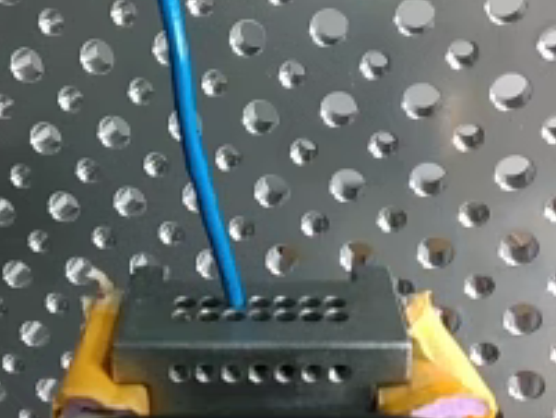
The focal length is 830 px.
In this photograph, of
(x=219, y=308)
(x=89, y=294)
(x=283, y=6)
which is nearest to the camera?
(x=219, y=308)

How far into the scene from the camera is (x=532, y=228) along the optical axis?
0.682 feet

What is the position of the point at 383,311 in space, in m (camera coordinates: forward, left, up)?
(0.116, -0.015, -0.014)

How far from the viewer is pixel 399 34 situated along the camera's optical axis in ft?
0.643

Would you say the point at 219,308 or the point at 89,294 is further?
the point at 89,294

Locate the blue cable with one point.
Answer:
(189, 106)

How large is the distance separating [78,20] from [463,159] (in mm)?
102

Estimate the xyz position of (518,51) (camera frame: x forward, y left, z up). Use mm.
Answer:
(193, -55, 36)

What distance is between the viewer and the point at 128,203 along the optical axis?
23.0 centimetres

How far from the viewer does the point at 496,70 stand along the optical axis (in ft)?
0.640

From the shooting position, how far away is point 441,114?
201 millimetres

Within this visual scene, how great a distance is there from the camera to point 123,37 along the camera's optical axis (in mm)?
208

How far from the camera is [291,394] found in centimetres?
11.2

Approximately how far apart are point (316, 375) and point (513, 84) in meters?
0.110

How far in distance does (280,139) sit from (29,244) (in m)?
0.082

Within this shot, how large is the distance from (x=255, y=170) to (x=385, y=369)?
11.1 cm

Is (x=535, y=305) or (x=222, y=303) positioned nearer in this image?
(x=222, y=303)

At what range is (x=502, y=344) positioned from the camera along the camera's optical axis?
0.222m
